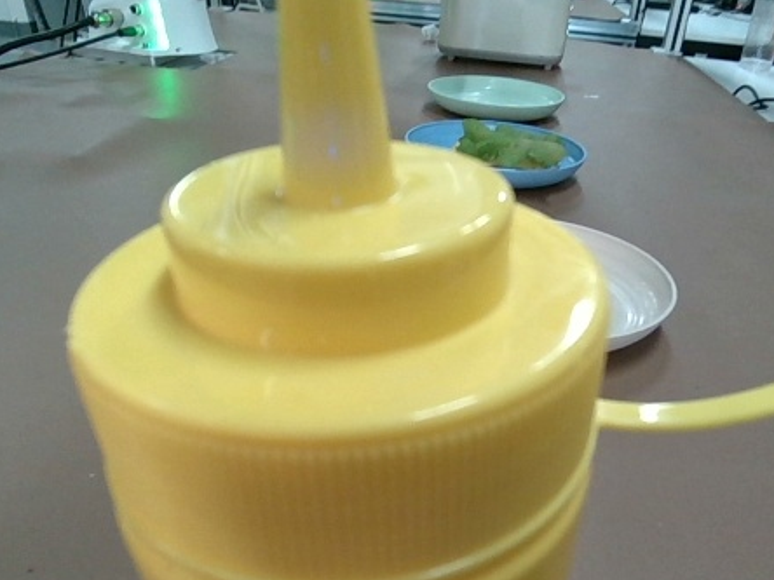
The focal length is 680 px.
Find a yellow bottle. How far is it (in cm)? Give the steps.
Location: (337, 366)
Edges: (77, 376), (600, 376)
Size in the image = 600 - 77 = 523 px
Physical size: about 5.2 cm
Depth = focal length * physical size / size in the image = 680 * 5.2 / 523 = 6.8 cm
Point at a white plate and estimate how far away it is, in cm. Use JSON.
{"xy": [642, 288], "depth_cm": 48.8}
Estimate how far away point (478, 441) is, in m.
0.062
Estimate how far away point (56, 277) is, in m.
0.459
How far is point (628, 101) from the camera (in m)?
1.088
